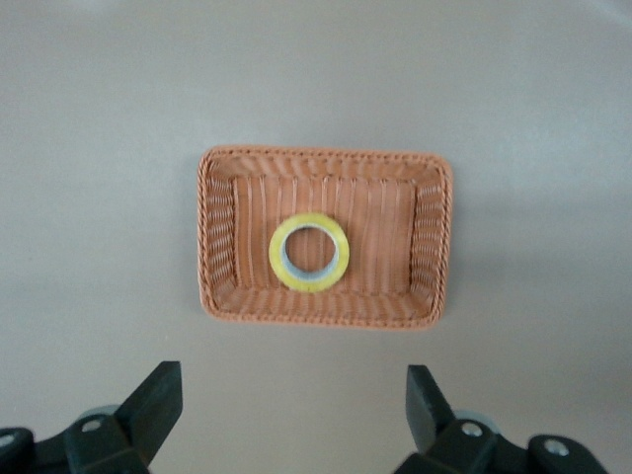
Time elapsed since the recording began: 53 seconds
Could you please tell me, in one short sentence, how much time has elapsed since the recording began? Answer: 53 seconds have elapsed since the recording began.
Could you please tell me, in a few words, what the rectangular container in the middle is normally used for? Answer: Holding or storing small items
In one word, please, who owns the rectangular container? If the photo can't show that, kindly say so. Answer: Unknown
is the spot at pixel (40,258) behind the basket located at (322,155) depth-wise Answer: yes
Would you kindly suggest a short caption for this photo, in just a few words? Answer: Yellow tape roll in a woven basket
